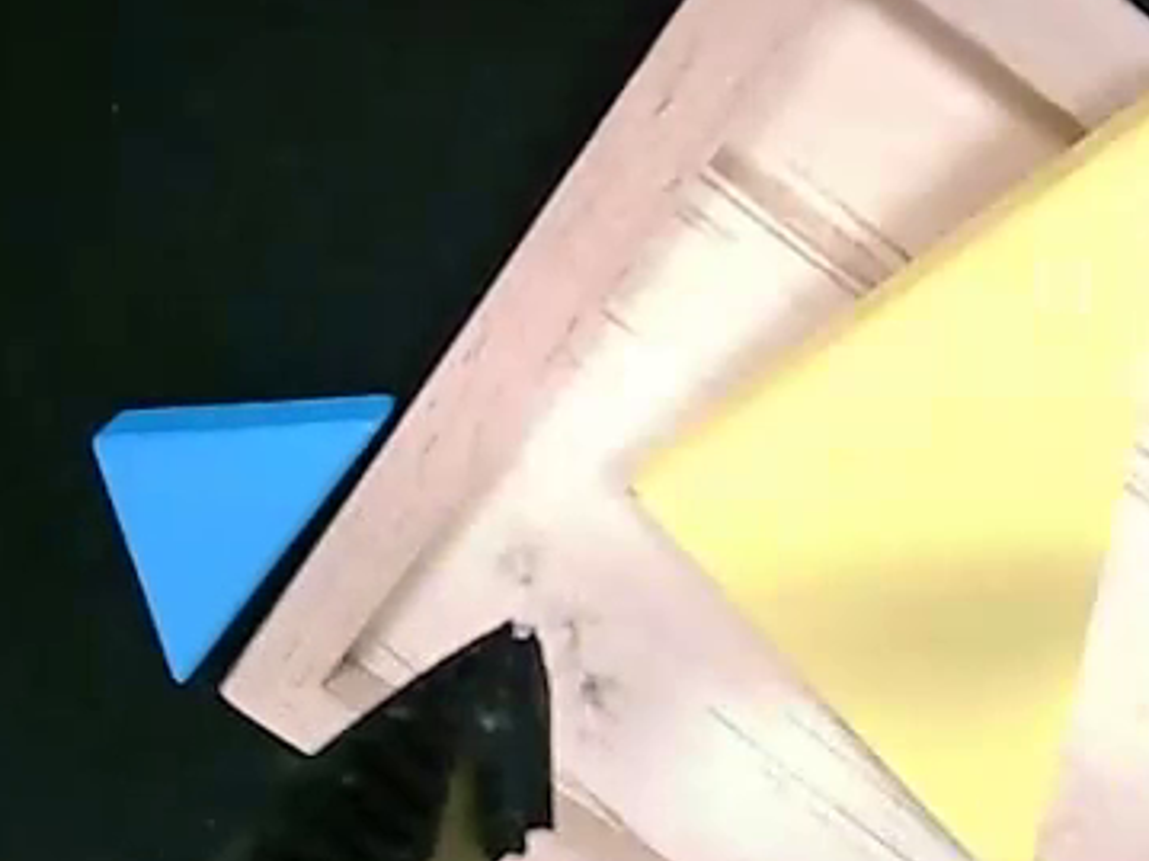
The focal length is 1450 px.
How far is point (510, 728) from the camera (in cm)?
11.9
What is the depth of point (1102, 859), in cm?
19.1
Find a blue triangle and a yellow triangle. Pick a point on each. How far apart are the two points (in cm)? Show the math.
Blue triangle: pixel (216, 484), depth ≈ 16.9 cm
Yellow triangle: pixel (900, 500), depth ≈ 16.1 cm
Offset across the image ≈ 7.8 cm
Depth offset = 16.9 - 16.1 = 0.8 cm
Total distance = sqrt(offset across the image^2 + depth offset^2) = sqrt(7.8^2 + 0.8^2) = 7.8 cm
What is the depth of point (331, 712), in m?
0.188
